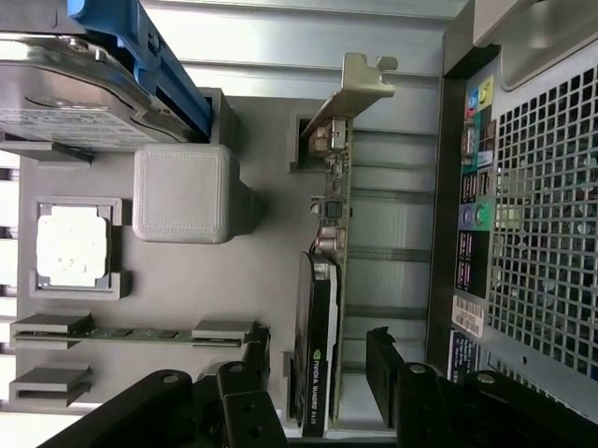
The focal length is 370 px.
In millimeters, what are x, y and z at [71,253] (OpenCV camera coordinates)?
(-143, 16, 230)

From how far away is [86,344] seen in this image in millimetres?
247

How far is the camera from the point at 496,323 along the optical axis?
18.7 centimetres

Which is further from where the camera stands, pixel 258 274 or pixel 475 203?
pixel 258 274

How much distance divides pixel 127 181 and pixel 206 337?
4.54 inches

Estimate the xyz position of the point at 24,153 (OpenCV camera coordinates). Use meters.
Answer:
(-0.162, -0.045, 0.216)

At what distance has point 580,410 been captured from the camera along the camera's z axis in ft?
0.421

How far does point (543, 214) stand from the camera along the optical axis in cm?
15.5

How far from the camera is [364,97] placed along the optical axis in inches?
5.17

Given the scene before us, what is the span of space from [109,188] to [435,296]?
0.225 meters

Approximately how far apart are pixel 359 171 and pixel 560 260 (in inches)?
5.34

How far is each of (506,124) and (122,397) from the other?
0.658 feet

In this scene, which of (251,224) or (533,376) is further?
(251,224)

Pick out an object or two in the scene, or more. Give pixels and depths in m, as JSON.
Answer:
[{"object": "gpu", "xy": [315, 372], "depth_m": 0.171}]

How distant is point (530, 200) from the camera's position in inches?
6.54

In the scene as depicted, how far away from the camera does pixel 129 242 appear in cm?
24.5

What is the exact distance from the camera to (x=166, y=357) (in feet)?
0.815

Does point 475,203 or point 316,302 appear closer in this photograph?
point 316,302
